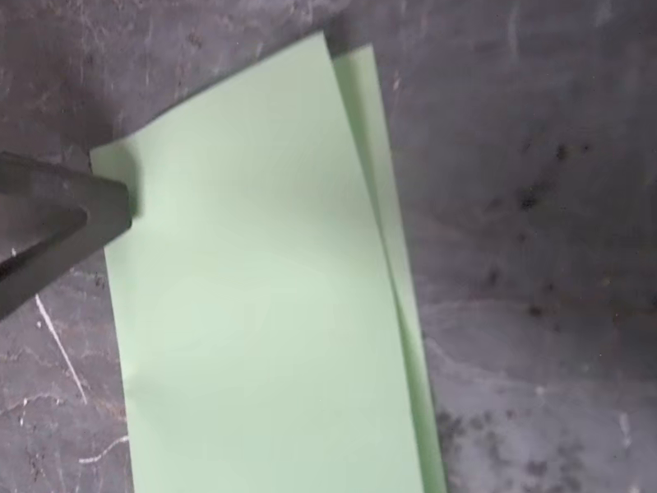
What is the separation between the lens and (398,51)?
148 mm

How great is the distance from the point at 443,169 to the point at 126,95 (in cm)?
10.4

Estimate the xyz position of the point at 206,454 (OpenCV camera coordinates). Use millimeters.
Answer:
(-39, 63, 177)

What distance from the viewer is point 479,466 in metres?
0.15

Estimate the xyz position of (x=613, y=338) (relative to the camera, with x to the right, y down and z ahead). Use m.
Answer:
(0.053, 0.017, 0.138)

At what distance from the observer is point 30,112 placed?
199 millimetres

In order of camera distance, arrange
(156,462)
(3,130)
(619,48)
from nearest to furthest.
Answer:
(619,48), (156,462), (3,130)

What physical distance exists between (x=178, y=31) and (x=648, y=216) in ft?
0.41

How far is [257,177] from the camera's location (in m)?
0.16

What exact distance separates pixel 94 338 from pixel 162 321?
0.115ft

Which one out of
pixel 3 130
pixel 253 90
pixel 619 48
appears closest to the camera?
pixel 619 48

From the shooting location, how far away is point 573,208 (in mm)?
139

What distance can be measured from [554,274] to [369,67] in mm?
61

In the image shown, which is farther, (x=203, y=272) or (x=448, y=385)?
(x=203, y=272)

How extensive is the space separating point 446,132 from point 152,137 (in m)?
0.09

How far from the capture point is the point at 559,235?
0.14 metres

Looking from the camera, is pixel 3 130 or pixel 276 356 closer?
pixel 276 356

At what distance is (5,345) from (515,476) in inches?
7.50

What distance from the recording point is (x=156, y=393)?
0.600 feet

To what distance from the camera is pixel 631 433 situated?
13.8 centimetres

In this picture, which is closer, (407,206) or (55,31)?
(407,206)

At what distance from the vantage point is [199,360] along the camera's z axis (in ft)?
0.57

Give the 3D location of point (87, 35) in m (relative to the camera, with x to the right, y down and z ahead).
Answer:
(-0.086, -0.072, 0.185)
